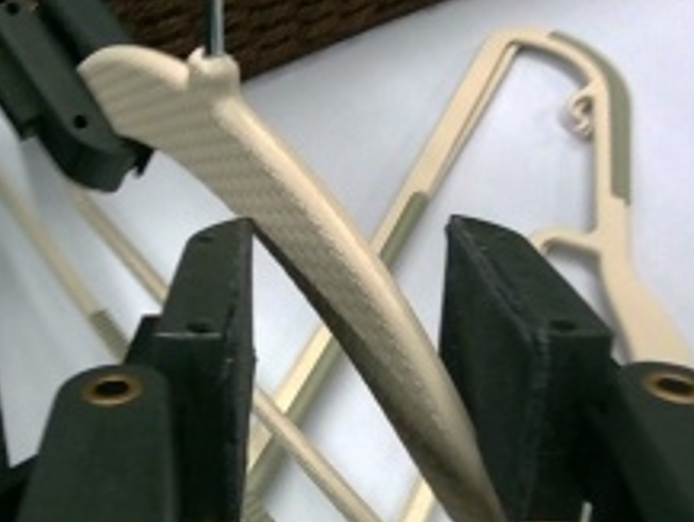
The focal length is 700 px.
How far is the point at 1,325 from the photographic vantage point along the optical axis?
0.933 ft

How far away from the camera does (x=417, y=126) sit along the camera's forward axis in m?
0.335

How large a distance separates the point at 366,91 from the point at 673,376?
29.9 cm

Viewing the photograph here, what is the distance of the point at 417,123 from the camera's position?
338 mm

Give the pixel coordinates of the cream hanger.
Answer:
[318, 248]

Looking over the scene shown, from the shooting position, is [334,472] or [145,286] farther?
[145,286]

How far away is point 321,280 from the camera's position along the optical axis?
11.8 centimetres

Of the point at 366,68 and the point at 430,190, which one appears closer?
the point at 430,190

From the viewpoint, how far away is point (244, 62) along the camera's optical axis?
14.22 inches

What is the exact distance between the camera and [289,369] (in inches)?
9.85

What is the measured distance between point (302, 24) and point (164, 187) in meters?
0.116

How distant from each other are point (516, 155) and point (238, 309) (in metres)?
0.254

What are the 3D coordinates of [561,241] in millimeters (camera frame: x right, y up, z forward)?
(82, 8, 275)

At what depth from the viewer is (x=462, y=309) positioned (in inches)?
3.96

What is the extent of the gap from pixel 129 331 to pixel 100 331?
13mm

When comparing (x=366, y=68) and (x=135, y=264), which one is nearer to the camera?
(x=135, y=264)

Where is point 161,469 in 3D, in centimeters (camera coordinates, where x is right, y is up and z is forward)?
(-1.6, -1.8, 6.0)

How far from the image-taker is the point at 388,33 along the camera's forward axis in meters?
0.389
